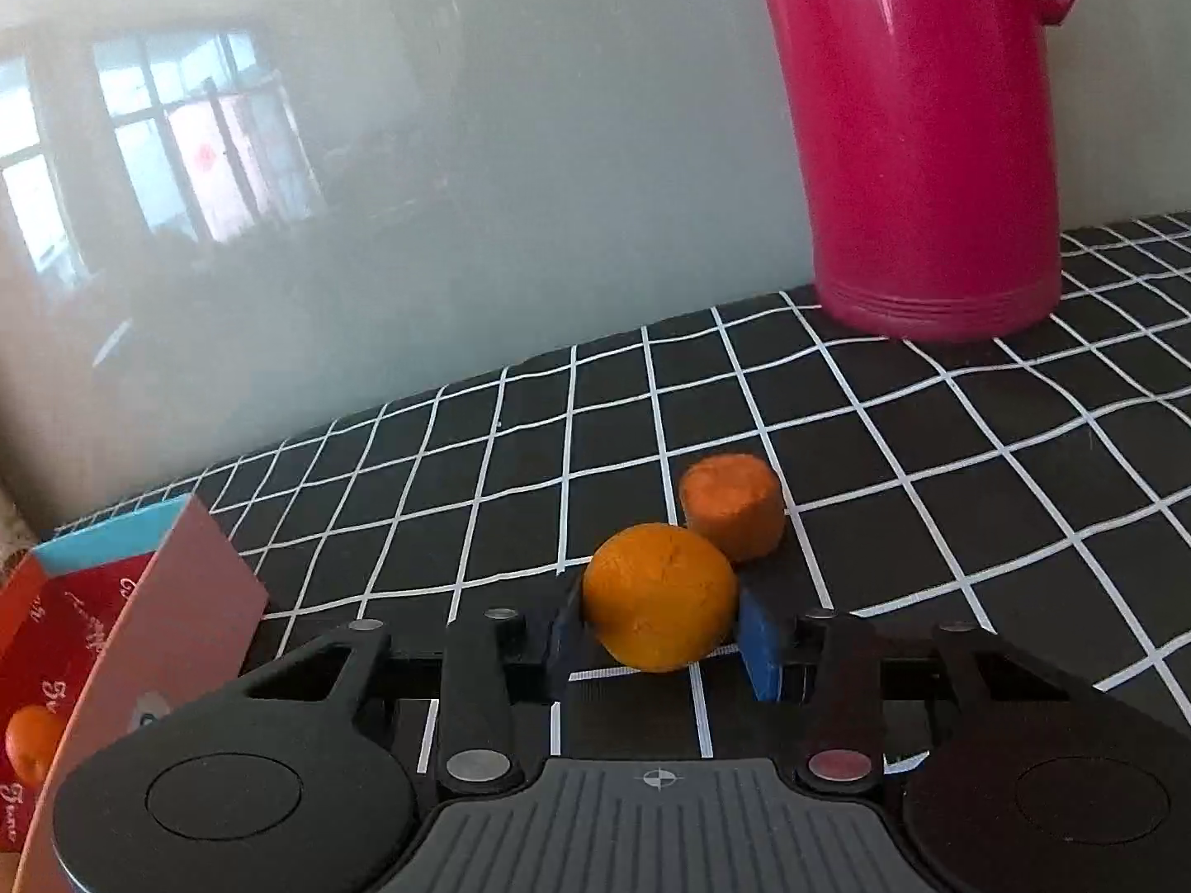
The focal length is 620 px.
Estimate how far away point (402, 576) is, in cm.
21.3
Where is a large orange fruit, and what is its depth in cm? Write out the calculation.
Position in the image: (658, 589)
Edges: (612, 538), (706, 653)
Span in pixels = √((706 − 612)² + (653 − 538)²) = 149 px
Physical span ≈ 3.4 cm
Distance from the camera = focal length × physical span ÷ span in pixels = 620 × 3.4 ÷ 149 = 14.1 cm
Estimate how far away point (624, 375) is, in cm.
29.5
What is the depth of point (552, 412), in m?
0.283
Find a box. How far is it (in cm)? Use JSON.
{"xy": [148, 604], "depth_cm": 14.6}
